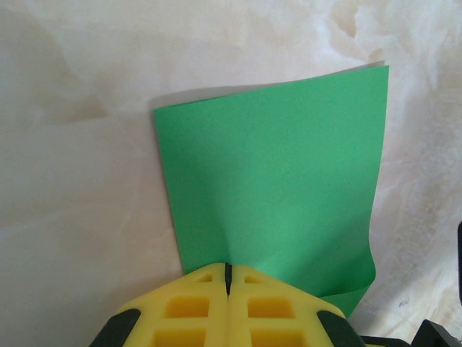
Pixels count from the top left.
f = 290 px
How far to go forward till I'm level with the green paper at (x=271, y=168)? 0.016 metres.
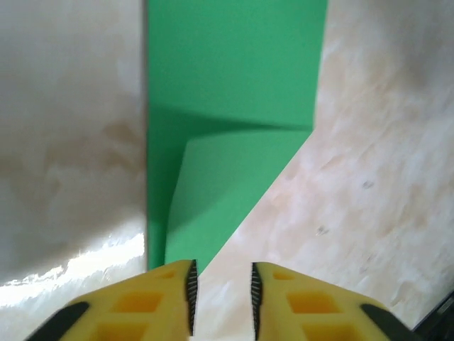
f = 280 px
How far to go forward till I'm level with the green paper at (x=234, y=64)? 0.061 metres.
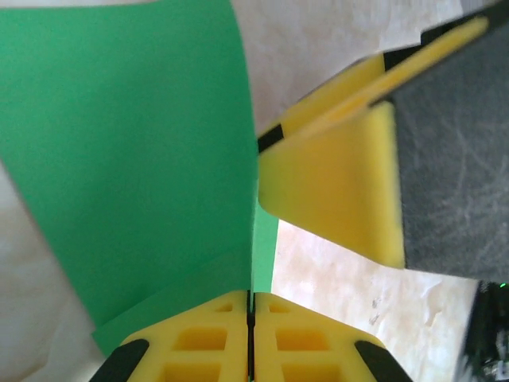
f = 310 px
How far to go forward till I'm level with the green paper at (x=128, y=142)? 0.038 metres.
